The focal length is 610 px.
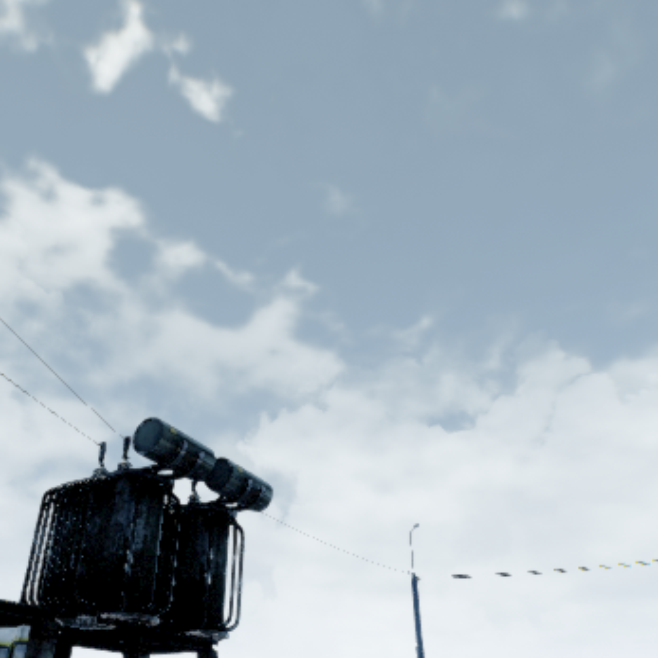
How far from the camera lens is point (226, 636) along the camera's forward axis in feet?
40.6

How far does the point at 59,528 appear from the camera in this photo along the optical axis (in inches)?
445

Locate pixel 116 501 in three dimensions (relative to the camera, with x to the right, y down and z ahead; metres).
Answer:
(-4.34, 3.69, 11.62)

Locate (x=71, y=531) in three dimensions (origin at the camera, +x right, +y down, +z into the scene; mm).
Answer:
(-5058, 4125, 11014)

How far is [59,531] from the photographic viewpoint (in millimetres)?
11923

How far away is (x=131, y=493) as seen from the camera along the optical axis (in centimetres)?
1163

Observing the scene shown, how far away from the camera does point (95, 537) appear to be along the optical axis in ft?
37.3

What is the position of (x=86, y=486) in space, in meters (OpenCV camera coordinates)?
(-4.91, 3.34, 11.49)

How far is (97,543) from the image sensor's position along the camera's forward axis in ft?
37.0

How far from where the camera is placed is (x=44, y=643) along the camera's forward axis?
28.4 ft

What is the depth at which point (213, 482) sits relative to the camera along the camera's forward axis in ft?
44.2

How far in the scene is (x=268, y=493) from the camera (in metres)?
14.4
